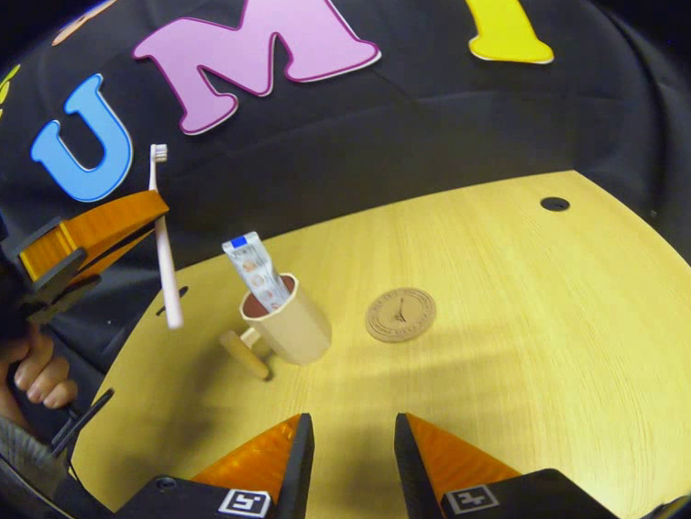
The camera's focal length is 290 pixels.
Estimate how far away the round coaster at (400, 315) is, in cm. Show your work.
Real size ≈ 9.1 cm
Edges: (365, 322), (435, 308)
Apparent size = √((435 − 365)² + (322 − 308)²) = 71 px
Depth = focal length × real size ÷ apparent size = 290 × 9.1 ÷ 71 = 37.2 cm
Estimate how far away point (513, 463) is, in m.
0.177
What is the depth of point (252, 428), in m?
0.309
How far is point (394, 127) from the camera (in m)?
0.441
